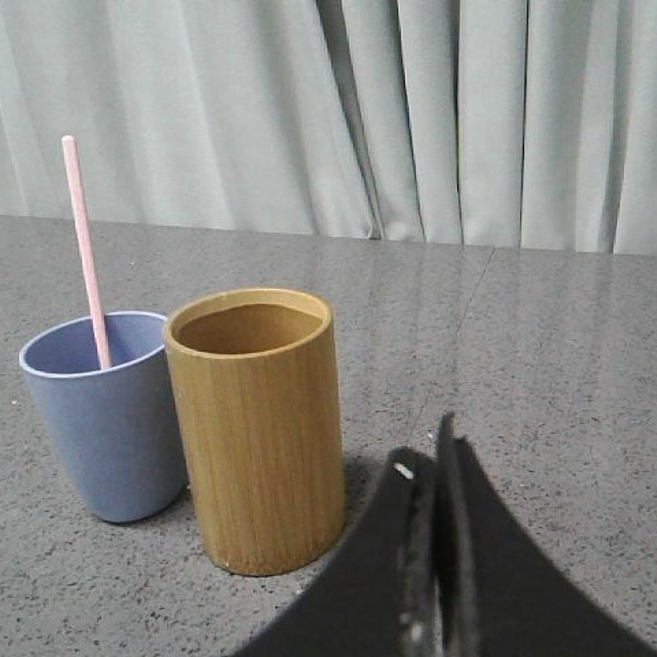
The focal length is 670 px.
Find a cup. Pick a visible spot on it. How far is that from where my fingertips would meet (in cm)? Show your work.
Where the fingertips would meet: at (437, 497), depth: about 11.7 cm
Cup: at (110, 418), depth: about 35.1 cm
Ahead = object depth - fingertip depth = 35.1 - 11.7 = 23.4 cm
Right of the fingertips: about -16.3 cm
Down from the fingertips: about 2.3 cm
Distance = sqrt(ahead^2 + right^2 + down^2) = sqrt(23.4^2 + (-16.3)^2 + 2.3^2) = 28.6 cm
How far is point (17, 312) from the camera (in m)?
0.671
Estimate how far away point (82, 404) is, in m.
0.344
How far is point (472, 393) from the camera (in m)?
0.513
